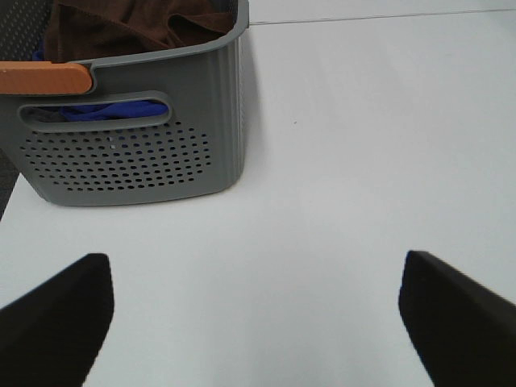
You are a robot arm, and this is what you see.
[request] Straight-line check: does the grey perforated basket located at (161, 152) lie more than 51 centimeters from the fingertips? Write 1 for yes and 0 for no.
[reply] 0
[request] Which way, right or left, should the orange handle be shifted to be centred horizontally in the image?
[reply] right
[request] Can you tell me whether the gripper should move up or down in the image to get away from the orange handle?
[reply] down
